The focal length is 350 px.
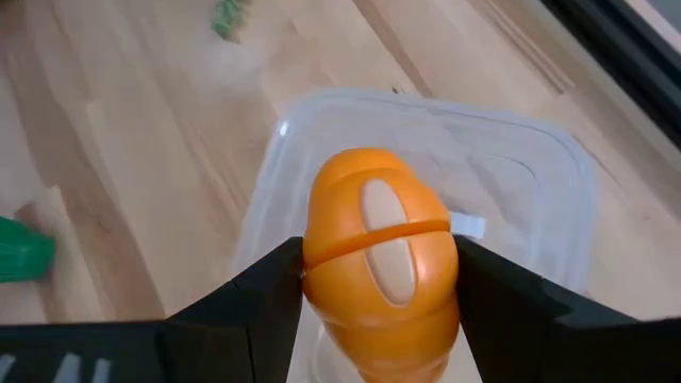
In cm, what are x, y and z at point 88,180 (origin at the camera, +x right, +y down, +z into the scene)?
(-19.7, -0.9, 26.0)

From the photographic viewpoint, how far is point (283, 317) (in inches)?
3.18

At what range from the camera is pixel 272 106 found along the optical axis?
24.2 centimetres

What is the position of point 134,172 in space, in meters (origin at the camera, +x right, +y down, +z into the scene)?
(-0.157, -0.014, 0.254)

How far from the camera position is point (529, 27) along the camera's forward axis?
21.8 cm

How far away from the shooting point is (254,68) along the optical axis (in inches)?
9.83

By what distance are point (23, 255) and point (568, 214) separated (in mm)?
348

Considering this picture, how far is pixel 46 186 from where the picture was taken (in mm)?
267

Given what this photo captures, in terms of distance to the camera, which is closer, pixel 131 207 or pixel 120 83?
pixel 131 207

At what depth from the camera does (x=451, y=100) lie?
220 mm

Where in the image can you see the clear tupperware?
[427,160]

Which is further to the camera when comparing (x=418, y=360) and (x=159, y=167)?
(x=159, y=167)

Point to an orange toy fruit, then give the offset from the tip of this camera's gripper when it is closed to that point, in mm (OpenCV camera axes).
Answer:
(380,247), offset (-3, -6, -29)

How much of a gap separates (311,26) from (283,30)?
21 millimetres

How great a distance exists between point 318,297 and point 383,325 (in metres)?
0.018

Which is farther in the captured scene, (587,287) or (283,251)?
(587,287)

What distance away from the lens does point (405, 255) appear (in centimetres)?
7.9

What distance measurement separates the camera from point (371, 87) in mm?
231

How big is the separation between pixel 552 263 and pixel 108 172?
308 millimetres
